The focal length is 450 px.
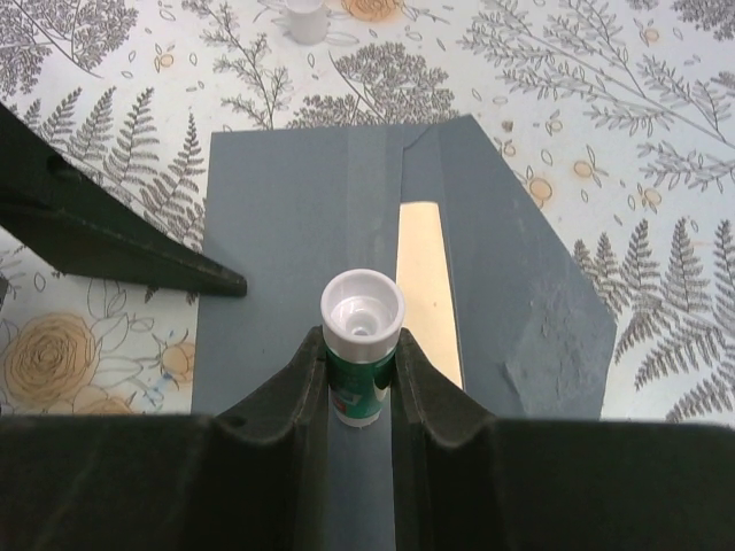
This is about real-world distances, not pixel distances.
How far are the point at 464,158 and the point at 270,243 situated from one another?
0.098 metres

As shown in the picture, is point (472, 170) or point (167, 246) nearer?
point (167, 246)

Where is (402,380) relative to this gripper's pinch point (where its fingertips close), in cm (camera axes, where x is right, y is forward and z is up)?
(0.9, -4.9, -0.3)

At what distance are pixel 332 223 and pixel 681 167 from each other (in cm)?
16.9

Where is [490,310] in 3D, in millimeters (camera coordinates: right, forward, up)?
(50, 184, -12)

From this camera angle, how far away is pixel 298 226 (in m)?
0.204

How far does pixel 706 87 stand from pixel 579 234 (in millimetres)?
113

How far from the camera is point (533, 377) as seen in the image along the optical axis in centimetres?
16.8

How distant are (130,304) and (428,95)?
17.3 centimetres

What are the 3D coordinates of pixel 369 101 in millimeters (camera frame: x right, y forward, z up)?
(1, 227, 90)

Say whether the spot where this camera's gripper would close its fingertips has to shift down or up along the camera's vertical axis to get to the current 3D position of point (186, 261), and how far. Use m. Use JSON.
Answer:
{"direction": "up", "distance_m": 0.026}

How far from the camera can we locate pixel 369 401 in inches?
5.14

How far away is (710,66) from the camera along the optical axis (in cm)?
23.3

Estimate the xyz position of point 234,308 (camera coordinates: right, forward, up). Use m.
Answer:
(-0.057, 0.193, -0.012)

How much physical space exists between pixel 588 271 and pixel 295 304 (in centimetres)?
12.9

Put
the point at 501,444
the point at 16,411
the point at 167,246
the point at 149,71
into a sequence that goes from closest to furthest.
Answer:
the point at 501,444 → the point at 167,246 → the point at 16,411 → the point at 149,71

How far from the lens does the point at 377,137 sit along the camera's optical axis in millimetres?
219

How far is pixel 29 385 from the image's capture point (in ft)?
0.602

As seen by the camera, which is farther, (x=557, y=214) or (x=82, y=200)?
(x=557, y=214)

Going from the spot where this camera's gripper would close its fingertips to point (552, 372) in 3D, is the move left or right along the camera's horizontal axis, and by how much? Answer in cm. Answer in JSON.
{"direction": "right", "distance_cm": 7.0}

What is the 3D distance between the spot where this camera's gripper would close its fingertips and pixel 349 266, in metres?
0.055

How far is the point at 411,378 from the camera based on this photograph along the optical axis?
10.1 centimetres

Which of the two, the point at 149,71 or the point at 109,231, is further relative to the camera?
the point at 149,71

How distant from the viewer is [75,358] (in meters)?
0.187

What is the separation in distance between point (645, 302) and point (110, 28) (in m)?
0.304

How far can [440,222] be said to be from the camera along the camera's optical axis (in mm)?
203

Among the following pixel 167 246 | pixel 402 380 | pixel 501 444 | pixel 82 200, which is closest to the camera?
pixel 501 444
